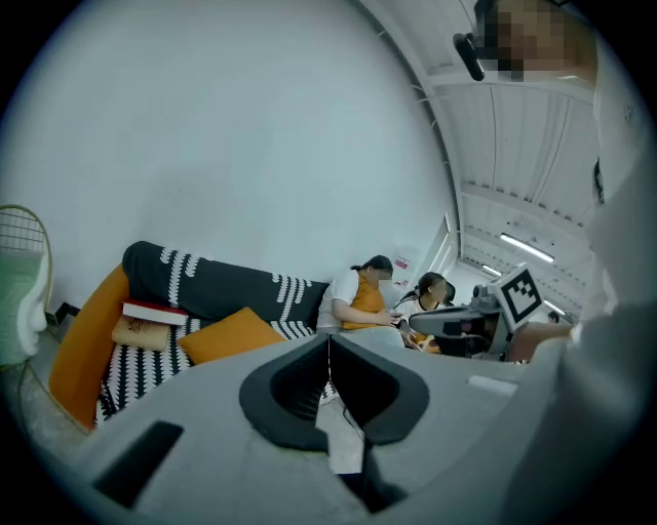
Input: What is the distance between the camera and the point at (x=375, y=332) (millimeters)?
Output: Depth: 801 millimeters.
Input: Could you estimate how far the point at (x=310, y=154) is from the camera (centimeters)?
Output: Approximately 78.9 centimeters.
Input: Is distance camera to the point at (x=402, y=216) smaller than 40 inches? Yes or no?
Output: no
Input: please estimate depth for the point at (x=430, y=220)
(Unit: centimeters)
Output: 211.9 centimeters.
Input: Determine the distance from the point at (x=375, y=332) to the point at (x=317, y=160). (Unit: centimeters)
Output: 105.4 centimeters or so.
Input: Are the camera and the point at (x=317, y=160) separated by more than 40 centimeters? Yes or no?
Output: yes
